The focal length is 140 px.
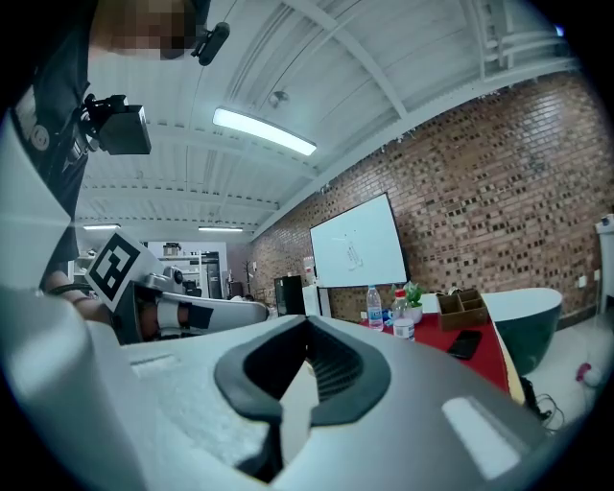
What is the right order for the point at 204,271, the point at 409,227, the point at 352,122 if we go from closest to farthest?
the point at 409,227 → the point at 352,122 → the point at 204,271

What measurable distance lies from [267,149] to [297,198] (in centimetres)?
123.2

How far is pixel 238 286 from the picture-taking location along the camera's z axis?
4821 mm

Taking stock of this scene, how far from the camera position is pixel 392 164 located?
1.511 meters

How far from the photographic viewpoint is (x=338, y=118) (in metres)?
1.573

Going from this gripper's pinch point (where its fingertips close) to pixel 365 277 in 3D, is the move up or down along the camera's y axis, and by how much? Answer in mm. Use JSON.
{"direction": "down", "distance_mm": 306}

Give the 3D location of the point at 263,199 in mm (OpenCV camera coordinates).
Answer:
(-1126, -1145, 3499)

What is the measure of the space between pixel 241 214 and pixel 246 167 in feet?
6.570

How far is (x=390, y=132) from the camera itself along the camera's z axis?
146.9 cm

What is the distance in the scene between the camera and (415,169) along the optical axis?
1.304 metres

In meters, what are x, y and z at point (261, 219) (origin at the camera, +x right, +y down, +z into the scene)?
(-1.521, -0.852, 4.593)

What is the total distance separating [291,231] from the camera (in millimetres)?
3200

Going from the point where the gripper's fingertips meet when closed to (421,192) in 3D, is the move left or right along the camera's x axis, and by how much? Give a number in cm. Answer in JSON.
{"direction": "right", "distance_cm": 124.2}

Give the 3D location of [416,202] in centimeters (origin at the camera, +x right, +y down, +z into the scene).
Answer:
(118.9, -46.1, 133.0)

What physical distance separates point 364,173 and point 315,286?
5.831 feet

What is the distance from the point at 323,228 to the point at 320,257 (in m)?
0.408

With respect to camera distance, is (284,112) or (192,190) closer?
(284,112)

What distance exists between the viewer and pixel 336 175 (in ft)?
7.275

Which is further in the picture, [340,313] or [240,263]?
[240,263]

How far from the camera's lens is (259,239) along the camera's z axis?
466.2 centimetres

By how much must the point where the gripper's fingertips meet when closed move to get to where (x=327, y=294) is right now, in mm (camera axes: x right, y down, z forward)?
(326, 750, 2141)

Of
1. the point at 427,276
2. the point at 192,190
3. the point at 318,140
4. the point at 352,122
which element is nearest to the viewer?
the point at 427,276

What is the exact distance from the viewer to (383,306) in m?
1.619

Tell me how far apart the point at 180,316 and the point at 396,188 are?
6.481 feet

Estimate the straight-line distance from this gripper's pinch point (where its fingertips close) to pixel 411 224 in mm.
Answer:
1741

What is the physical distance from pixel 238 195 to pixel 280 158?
1.498 metres

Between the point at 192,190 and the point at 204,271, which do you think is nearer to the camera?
the point at 192,190
